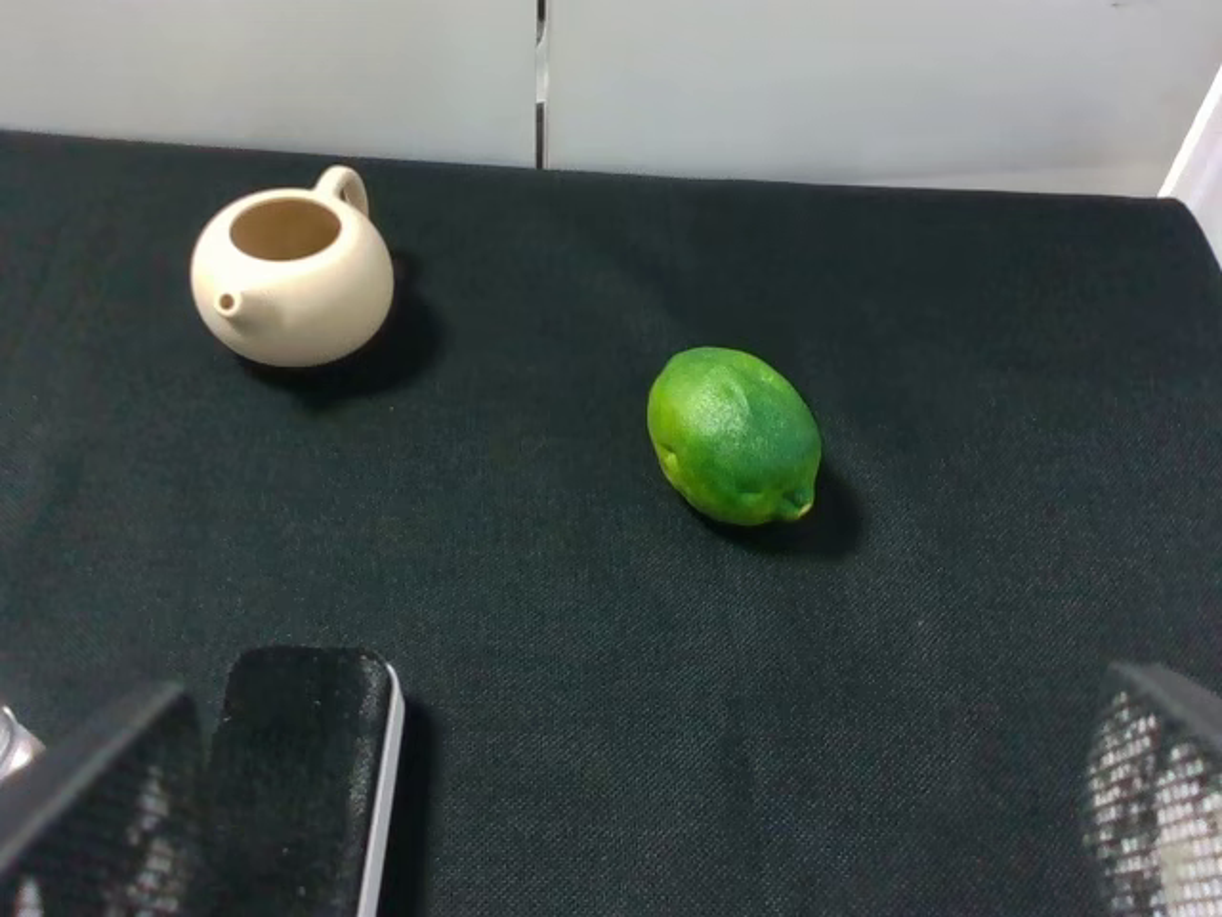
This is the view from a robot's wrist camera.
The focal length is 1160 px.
How far should the jaws open to grab the teapot? around 85 mm
will need to grip the fruit, how wide is it around 69 mm
Looking at this photo, what's the depth of the fruit? around 447 mm
